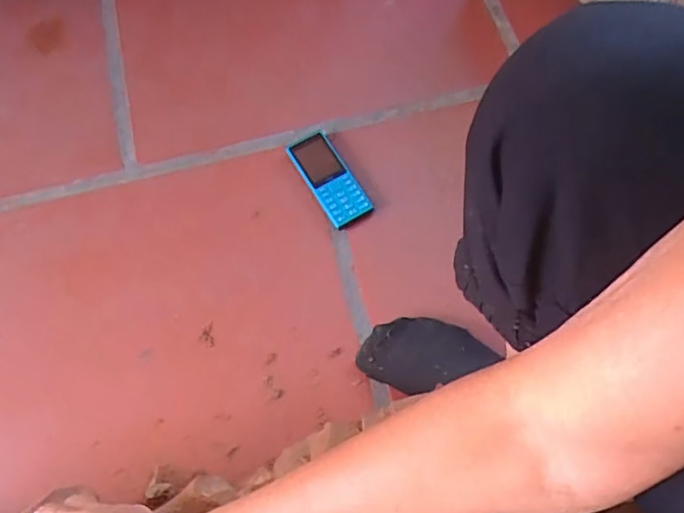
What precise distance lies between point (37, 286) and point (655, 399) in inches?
24.66

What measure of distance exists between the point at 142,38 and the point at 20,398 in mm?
484

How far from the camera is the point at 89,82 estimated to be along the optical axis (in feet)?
2.56

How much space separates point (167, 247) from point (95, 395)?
17.9 cm

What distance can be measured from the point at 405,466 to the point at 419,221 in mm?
415

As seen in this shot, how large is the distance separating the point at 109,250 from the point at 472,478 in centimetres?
51.9

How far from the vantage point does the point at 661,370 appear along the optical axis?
0.695 feet

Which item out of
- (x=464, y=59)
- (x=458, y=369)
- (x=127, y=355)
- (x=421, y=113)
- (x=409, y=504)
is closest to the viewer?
(x=409, y=504)

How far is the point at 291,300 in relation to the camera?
0.65 meters

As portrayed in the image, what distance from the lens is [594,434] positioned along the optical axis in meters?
0.24

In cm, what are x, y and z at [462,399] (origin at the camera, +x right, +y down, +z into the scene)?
(6.0, 7.1, 28.4)

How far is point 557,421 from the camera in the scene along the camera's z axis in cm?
24.5

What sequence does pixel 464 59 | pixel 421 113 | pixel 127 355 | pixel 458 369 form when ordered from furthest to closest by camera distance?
pixel 464 59, pixel 421 113, pixel 127 355, pixel 458 369

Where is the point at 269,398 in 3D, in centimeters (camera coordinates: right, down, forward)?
(-7.6, 15.0, 60.6)

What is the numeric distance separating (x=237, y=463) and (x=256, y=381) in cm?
8.4

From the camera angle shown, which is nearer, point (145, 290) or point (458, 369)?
point (458, 369)

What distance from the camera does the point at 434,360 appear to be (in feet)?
1.87

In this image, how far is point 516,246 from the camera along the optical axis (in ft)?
0.87

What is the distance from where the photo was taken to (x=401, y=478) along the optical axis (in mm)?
287

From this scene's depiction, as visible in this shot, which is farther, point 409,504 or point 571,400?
point 409,504

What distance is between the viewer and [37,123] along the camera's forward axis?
0.73 metres

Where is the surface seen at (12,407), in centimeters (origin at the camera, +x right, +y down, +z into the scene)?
(-35.2, 16.1, 61.3)
